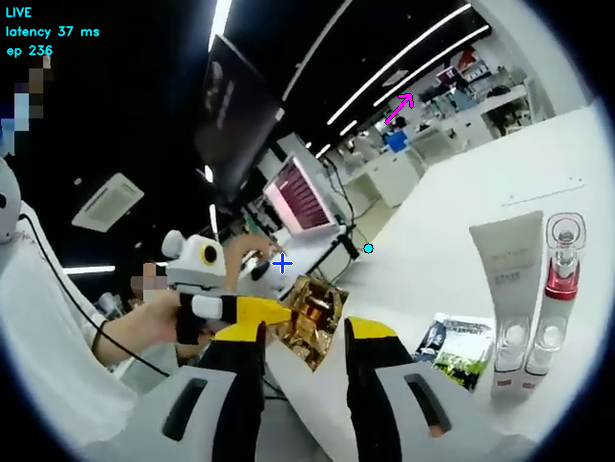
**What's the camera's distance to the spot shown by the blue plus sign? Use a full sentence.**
The distance between the lens and the spot shown by the blue plus sign is 66.1 centimetres.

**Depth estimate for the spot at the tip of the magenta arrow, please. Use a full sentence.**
The distance between the lens and the spot at the tip of the magenta arrow is 406.6 centimetres.

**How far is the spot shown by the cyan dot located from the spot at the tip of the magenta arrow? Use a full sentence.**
The real-world distance between the spot shown by the cyan dot and the spot at the tip of the magenta arrow is approximately 573.5 centimetres.

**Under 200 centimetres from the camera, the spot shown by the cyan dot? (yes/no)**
Yes

